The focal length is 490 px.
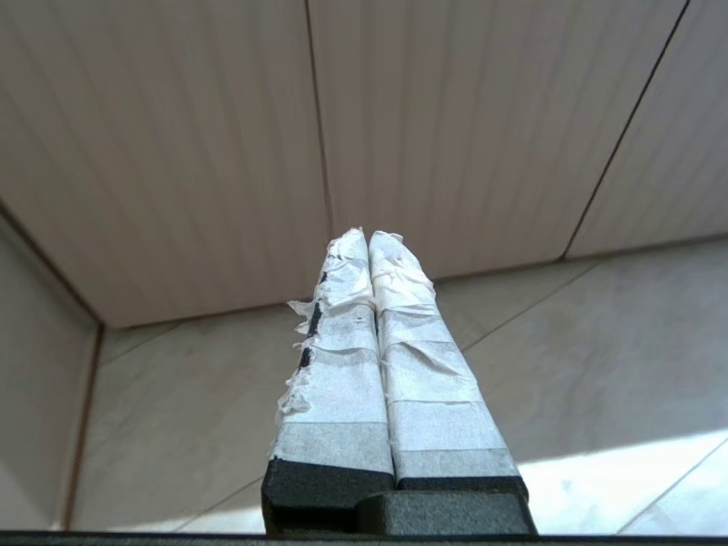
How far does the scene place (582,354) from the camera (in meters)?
0.874

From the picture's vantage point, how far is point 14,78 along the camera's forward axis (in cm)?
46.8

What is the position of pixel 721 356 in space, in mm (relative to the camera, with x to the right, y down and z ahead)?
(597, 141, 867)

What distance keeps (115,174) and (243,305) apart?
353mm

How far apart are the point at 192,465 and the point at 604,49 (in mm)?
803

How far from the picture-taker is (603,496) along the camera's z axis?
28.92 inches

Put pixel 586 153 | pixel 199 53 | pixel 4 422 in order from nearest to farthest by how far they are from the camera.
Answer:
1. pixel 199 53
2. pixel 4 422
3. pixel 586 153

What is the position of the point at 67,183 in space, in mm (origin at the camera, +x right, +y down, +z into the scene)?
(-367, -111, 583)

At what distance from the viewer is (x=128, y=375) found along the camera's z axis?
33.69 inches

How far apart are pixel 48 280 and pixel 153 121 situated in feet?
1.271

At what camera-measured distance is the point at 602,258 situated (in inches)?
39.32

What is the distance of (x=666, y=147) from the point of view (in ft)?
2.468

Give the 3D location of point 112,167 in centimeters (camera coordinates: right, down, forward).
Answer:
(-30.7, -12.8, 58.0)

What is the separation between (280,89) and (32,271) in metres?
0.491

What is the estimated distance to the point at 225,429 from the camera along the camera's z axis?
79.4cm

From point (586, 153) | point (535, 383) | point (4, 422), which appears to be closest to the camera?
point (4, 422)

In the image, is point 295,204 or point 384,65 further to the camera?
point 295,204

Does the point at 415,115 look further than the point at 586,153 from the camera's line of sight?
No

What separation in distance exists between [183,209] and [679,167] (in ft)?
2.444

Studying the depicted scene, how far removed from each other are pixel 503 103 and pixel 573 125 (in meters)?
0.119

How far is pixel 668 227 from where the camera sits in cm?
91.7

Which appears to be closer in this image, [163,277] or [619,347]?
[163,277]

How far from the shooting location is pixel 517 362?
2.847 feet
